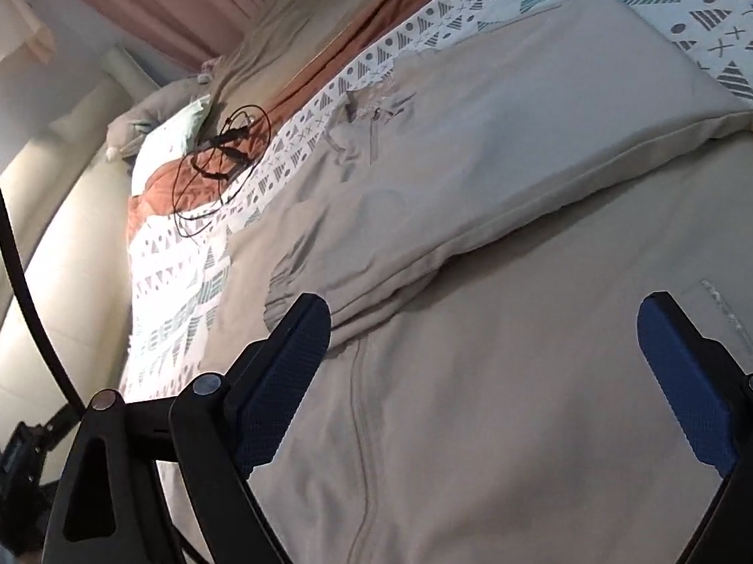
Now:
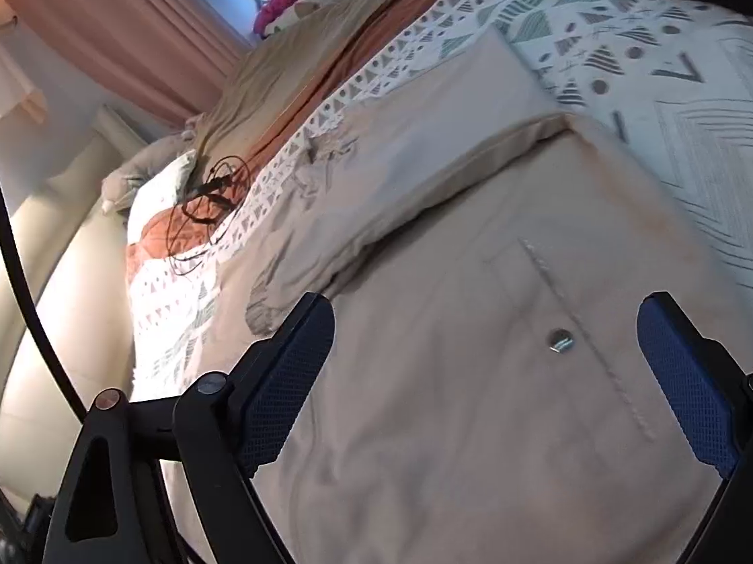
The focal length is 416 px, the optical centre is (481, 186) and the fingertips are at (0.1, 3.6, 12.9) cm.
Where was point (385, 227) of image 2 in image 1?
[486, 236]
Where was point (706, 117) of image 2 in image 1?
out of view
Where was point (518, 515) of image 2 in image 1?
out of view
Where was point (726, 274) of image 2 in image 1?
out of view
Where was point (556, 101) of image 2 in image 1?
[726, 91]
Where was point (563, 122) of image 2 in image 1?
[749, 122]
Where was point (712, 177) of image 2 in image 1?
out of view
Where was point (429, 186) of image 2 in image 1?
[556, 186]
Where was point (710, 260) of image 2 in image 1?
out of view
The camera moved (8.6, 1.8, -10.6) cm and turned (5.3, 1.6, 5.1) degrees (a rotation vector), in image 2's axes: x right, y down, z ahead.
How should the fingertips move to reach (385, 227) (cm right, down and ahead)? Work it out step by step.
Match in image 1: (486, 236)
Lens distortion: small
Corrected for the turn = (486, 236) rotated by (-5.3, -1.6, -5.1) degrees = (481, 275)
Disparity in x = 481 - 385 = 96 px
Pixels from centre = 481 - 481 = 0 px
Depth = (focal length · move right - pixels from centre · move ahead) / disparity = (416 · 8.6 - 0 · (-10.6)) / 96 = (3577.6 - 0) / 96 = 3577.6 / 96 = 37.3 cm
Right of the camera ≈ -8.8 cm
Down from the camera ≈ 3.8 cm
Offset = (right, down, depth) - fingertips = (-8.8, 3.8, 37.3) - (0.1, 3.6, 12.9) = (-8.9, 0.2, 24.4) cm
Between the fingers? no
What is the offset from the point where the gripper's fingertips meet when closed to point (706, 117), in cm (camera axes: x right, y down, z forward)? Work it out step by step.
Match in image 1: out of view, so can't triangulate
Depth by eye ≈ 26.0 cm
Right of the camera ≈ 15.9 cm
Down from the camera ≈ -4.9 cm
Offset = (right, down, depth) - fingertips = (15.9, -4.9, 26.0) - (0.1, 3.6, 12.9) = (15.8, -8.5, 13.1) cm
Between the fingers? no
